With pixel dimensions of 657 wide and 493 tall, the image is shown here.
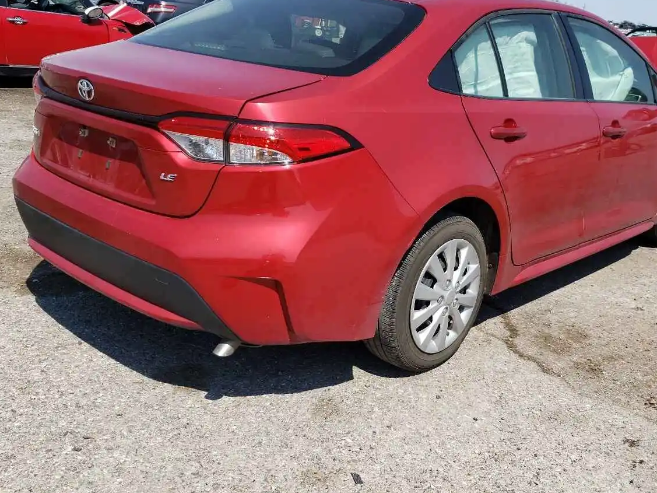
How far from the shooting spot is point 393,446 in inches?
112

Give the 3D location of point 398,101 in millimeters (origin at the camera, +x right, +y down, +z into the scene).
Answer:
(271, -561, 2899)

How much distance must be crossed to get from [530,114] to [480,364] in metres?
1.19

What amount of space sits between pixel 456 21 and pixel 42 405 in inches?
90.1

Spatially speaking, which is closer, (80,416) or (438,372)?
(80,416)

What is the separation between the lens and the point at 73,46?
32.2 feet

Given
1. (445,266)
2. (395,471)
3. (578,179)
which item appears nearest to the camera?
(395,471)

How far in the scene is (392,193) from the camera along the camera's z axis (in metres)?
2.83

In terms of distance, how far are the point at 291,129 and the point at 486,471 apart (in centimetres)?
140

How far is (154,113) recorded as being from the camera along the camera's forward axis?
2.67 meters

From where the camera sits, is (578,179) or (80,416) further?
(578,179)

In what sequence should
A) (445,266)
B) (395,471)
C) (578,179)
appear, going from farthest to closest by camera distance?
1. (578,179)
2. (445,266)
3. (395,471)

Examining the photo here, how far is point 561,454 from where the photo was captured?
2.85 meters

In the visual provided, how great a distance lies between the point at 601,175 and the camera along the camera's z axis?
4.00 meters

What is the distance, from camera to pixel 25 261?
13.9 feet

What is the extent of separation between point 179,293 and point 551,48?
7.60ft

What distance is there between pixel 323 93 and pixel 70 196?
3.63ft

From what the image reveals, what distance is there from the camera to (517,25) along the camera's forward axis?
3610 mm

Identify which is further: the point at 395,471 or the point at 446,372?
the point at 446,372

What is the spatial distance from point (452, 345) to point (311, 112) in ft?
4.43

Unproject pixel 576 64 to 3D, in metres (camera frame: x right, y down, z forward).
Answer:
(1.32, -0.97, 3.90)

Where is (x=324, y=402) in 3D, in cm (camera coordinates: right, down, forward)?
(-1, 63, 310)

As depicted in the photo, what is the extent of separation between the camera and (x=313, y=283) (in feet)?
8.92
